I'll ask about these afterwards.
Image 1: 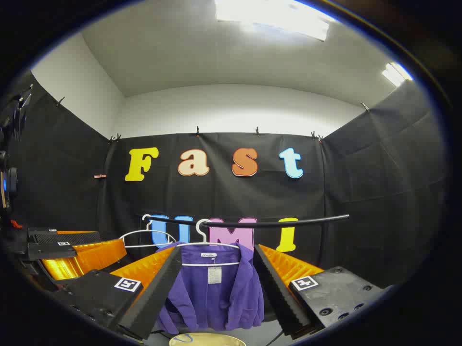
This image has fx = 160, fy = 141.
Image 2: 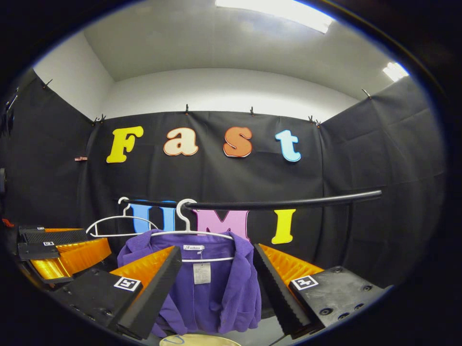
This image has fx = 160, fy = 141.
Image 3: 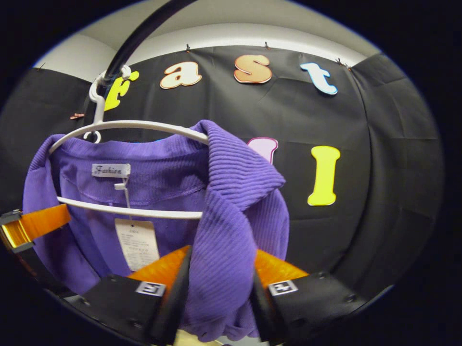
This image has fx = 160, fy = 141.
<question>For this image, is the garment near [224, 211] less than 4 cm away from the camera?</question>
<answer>No.</answer>
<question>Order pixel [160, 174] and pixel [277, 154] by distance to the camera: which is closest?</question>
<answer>Pixel [160, 174].</answer>
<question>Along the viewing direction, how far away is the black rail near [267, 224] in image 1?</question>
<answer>Approximately 36.7 cm.</answer>
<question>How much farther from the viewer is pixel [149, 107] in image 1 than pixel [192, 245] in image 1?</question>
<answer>Approximately 129.2 cm.</answer>
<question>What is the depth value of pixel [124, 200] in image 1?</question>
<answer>Approximately 93.6 cm.</answer>
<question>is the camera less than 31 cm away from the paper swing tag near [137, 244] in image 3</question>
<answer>Yes.</answer>
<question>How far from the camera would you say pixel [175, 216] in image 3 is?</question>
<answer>Approximately 12.1 cm.</answer>
